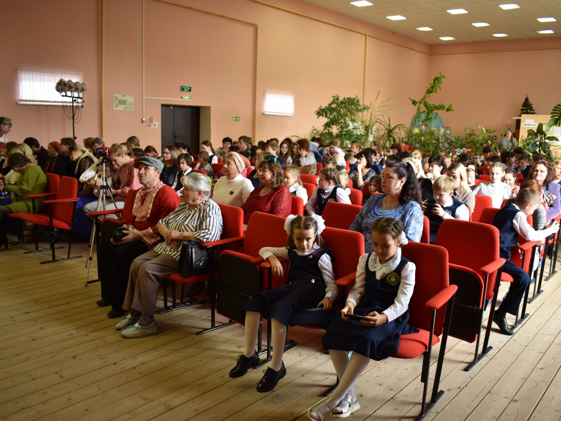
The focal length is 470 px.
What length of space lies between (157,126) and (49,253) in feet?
16.8

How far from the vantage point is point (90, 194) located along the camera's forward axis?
5.85 metres

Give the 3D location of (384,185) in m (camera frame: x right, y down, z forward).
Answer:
(0.72, -0.18, 3.28)

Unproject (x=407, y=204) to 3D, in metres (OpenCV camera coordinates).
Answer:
(0.88, -0.04, 3.24)

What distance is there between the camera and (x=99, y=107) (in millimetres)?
9120

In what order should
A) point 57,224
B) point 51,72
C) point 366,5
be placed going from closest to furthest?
point 57,224 < point 51,72 < point 366,5

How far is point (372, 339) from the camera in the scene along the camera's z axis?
7.65ft

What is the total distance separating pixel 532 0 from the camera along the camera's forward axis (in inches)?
442

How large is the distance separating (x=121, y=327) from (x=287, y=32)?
33.5 ft

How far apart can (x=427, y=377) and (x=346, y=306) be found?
58cm

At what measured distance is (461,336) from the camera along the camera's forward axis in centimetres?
279

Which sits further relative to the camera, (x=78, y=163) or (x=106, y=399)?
(x=78, y=163)

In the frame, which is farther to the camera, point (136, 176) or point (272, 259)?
point (136, 176)

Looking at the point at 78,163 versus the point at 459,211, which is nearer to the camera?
the point at 459,211

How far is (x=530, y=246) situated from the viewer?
3.49m

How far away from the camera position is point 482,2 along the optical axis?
38.3ft

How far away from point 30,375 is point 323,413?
1.79 metres

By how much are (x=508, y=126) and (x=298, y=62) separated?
8.40 m

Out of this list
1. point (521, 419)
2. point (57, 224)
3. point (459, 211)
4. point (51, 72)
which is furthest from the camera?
point (51, 72)

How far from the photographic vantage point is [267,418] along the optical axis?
8.11 ft

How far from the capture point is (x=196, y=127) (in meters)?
11.1

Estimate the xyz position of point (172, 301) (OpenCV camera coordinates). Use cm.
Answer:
(-91, 77, 405)

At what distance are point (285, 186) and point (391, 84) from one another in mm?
12936
